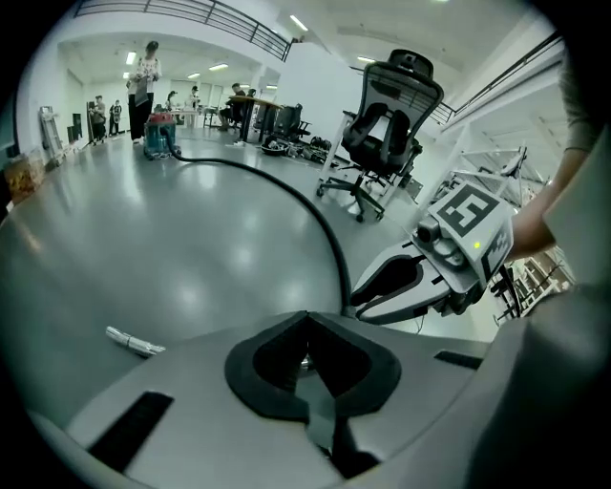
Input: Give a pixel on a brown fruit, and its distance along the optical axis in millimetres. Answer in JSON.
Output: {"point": null, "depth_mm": null}
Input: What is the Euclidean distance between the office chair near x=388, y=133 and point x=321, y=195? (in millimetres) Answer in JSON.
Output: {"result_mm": 663}
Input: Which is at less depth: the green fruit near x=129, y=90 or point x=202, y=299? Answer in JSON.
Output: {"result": null}
